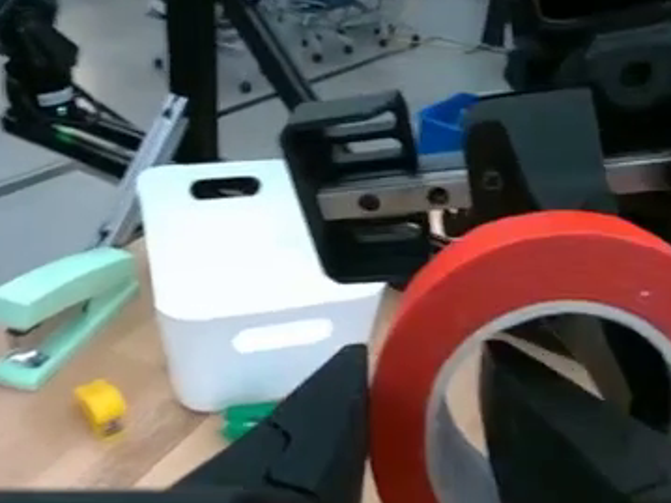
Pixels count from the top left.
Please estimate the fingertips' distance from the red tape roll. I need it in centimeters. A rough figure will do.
3cm
